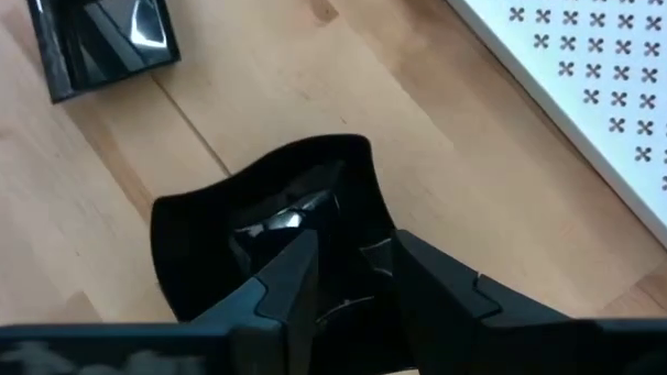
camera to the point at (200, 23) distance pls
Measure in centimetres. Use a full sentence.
The z-distance from the camera to the point at (200, 23) is 16.9 centimetres.
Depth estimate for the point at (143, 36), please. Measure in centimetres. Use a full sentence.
The depth at the point at (143, 36) is 15.4 centimetres.
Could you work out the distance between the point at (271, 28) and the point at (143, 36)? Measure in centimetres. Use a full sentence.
distance from the point at (271, 28) to the point at (143, 36) is roughly 5.6 centimetres
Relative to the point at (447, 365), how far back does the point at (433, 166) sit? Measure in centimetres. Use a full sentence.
The depth of the point at (433, 166) exceeds that of the point at (447, 365) by 8.7 centimetres.
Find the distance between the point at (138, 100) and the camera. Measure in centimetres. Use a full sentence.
Seen from the camera, the point at (138, 100) lies at a depth of 16.9 centimetres.
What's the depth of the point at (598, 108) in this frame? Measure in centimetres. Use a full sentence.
The distance from the camera to the point at (598, 108) comes out to 15.1 centimetres.
